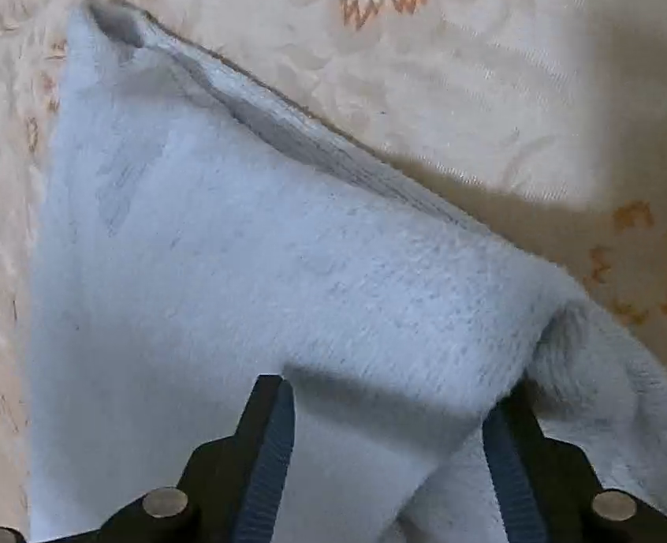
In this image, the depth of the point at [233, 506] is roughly 71 millimeters.
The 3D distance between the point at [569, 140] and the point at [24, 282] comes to 303 millimeters.
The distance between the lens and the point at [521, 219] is 155 millimeters.
